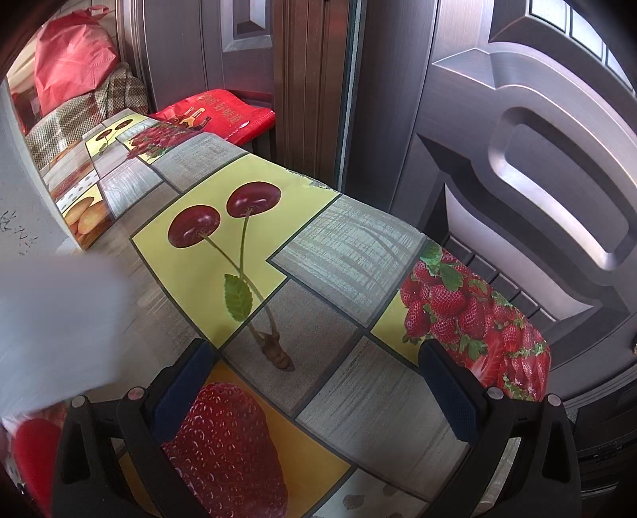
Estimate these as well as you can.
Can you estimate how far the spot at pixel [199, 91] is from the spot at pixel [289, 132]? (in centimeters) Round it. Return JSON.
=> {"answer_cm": 33}
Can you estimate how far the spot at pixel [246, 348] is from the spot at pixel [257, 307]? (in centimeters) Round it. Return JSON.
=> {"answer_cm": 3}
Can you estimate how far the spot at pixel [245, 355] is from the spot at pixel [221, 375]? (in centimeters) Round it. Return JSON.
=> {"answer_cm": 2}
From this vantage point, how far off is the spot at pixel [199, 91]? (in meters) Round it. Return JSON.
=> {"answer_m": 0.51}
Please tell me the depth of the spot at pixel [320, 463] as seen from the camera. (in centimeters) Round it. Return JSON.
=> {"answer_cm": 11}
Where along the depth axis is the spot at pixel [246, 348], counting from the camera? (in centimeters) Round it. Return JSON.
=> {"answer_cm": 15}
